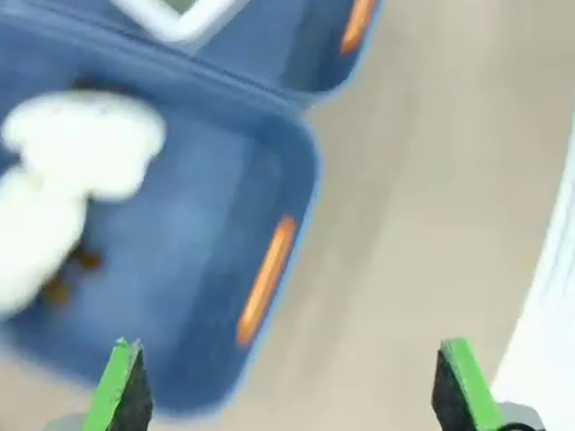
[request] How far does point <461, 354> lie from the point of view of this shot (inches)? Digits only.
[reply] 5.2
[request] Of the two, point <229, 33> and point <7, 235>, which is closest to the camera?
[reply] point <7, 235>
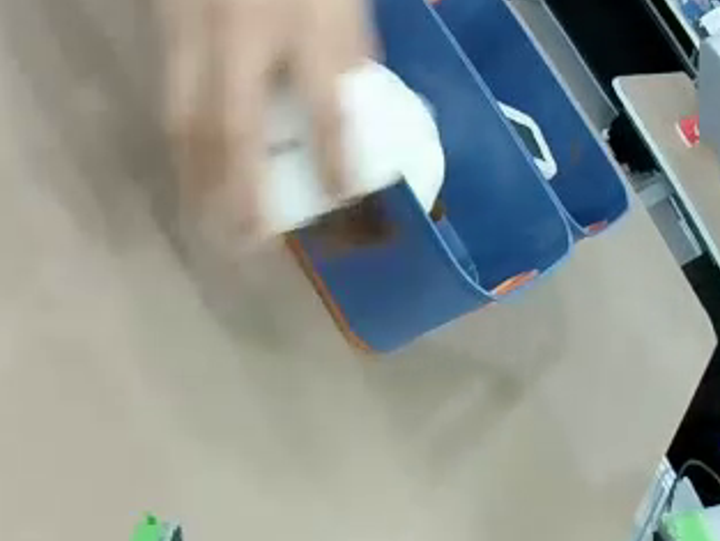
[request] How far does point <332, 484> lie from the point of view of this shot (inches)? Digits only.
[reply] 17.6
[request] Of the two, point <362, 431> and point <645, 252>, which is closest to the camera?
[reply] point <362, 431>
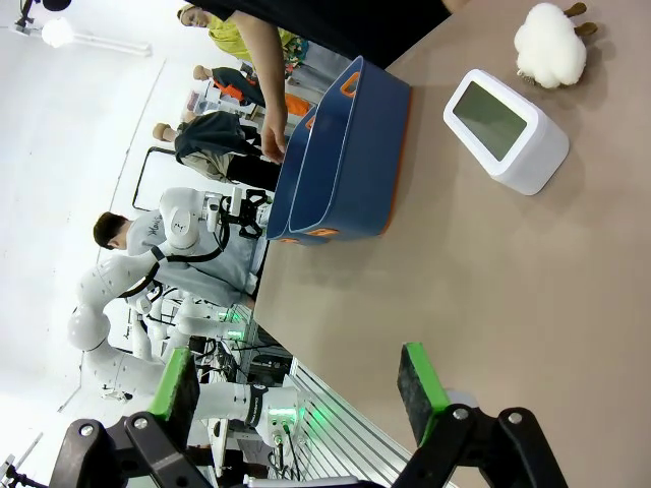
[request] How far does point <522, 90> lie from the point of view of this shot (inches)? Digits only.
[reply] 12.3
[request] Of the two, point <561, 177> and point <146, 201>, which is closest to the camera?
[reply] point <561, 177>
